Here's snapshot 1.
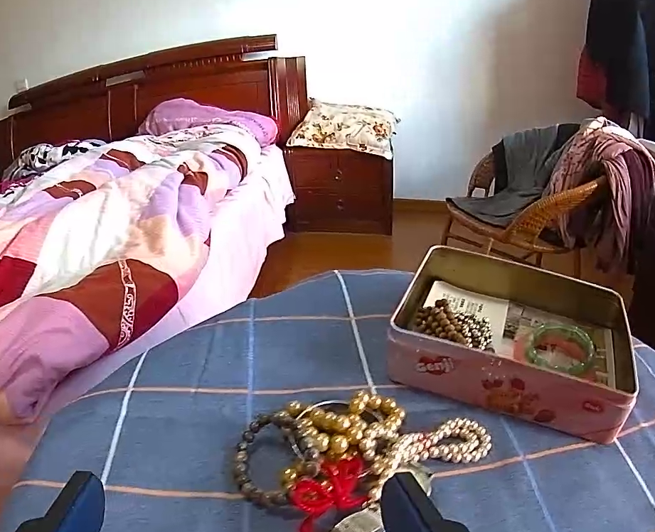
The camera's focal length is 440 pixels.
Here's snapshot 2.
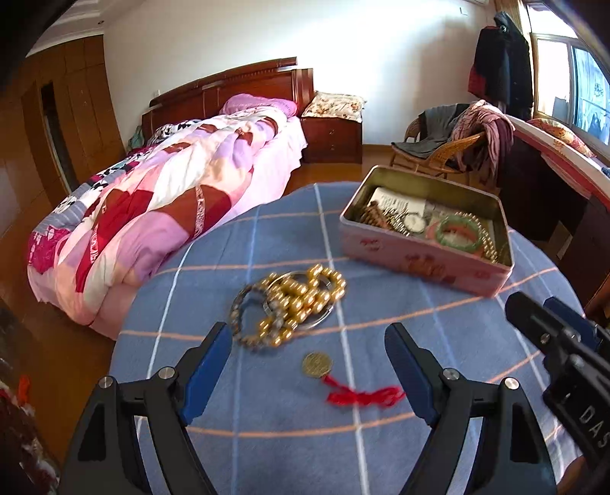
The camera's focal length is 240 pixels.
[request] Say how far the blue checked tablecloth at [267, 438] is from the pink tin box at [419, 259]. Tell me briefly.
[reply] 0.21 m or so.
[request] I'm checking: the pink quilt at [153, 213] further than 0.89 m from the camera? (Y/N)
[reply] N.
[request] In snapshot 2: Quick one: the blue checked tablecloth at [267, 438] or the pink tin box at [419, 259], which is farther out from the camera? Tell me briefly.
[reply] It's the pink tin box.
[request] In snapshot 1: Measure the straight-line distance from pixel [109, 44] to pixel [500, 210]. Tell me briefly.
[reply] Roughly 2.35 m.
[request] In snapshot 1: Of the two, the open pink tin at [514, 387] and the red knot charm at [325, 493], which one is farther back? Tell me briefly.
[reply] That would be the open pink tin.
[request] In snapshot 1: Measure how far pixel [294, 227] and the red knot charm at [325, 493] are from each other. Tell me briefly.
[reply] It comes to 2.12 m.
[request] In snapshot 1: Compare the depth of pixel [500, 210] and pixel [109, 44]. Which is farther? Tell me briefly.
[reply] I think pixel [109, 44].
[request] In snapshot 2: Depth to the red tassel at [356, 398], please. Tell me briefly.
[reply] 0.15 m.
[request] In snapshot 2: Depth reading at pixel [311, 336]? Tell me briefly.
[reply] Approximately 0.20 m.
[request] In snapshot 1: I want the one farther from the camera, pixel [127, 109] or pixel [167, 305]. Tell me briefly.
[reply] Pixel [127, 109] is deeper.
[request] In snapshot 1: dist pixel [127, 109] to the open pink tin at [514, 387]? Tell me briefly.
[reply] About 2.50 m.
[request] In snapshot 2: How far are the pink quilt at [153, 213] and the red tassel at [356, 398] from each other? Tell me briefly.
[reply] I'd say 0.57 m.
